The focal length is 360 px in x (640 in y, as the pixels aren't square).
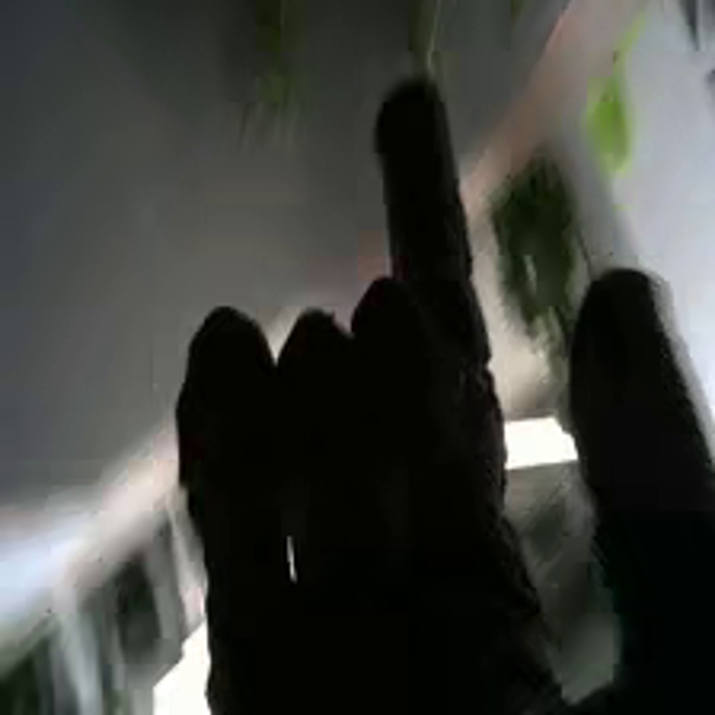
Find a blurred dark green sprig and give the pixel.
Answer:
(541, 240)

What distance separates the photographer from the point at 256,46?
12.9cm
